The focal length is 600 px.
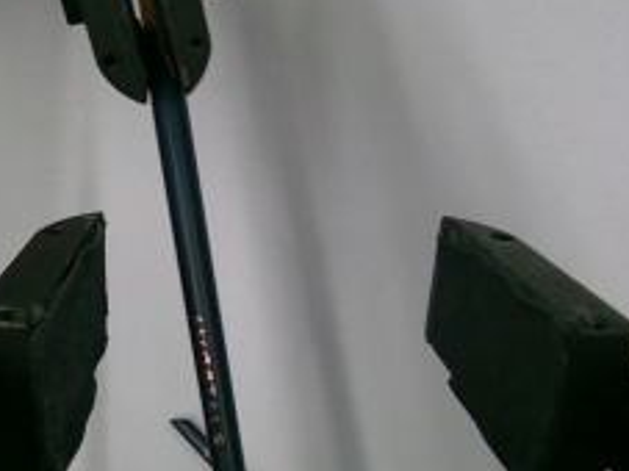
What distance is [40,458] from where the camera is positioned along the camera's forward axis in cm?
6.7

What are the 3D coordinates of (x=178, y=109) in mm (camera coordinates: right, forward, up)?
(-30, 130, 28)

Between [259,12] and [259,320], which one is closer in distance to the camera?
[259,320]

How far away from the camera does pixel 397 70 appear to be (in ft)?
0.87

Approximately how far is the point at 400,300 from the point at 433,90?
0.307ft

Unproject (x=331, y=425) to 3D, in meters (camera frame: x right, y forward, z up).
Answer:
(0.005, 0.208, -0.063)

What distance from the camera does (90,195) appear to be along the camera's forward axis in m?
0.23

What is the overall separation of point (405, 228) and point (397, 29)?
96 millimetres

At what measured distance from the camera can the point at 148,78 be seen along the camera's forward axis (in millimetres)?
130

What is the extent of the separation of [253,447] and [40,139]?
0.487 feet

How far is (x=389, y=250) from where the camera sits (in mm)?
233

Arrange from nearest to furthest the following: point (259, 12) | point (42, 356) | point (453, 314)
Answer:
point (42, 356) → point (453, 314) → point (259, 12)

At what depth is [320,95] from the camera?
0.840 ft

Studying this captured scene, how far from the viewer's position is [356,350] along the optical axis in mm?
218

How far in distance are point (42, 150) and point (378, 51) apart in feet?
0.49

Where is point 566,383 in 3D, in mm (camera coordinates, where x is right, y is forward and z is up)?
(29, 77, -17)

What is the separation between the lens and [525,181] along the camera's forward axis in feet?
0.82

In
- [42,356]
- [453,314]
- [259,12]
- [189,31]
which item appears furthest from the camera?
[259,12]

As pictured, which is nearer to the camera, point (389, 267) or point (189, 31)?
point (189, 31)

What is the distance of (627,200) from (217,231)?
0.16m

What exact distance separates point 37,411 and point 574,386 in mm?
62

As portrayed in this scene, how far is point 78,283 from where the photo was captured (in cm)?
7.6
